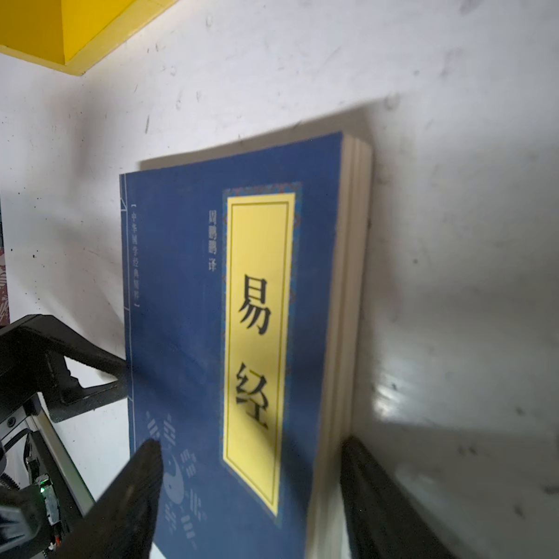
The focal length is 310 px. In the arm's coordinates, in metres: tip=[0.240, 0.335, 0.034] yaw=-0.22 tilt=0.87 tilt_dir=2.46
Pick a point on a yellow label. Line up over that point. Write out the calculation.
Yellow label: pixel (260, 216)
Going straight down, the gripper lands at: (264, 443)
Gap right in the image ≈ -0.002 m
Gap up in the image ≈ 0.066 m
Image right, in the arm's axes = (cos(yaw), sin(yaw)) = (cos(-0.22), sin(-0.22)) = (0.976, -0.218)
Image up, in the arm's axes = (-sin(yaw), cos(yaw)) = (0.218, 0.976)
Move = gap right * image right + gap up * image up = -0.002 * (0.976, -0.218) + 0.066 * (0.218, 0.976) = (0.012, 0.065) m
Target = tip + move = (0.240, 0.335) + (0.012, 0.065) = (0.252, 0.400) m
Distance to move = sqrt(0.012^2 + 0.065^2) = 0.066 m
Lined up before moving (within 0.02 m)? 0.066 >= 0.02, so no
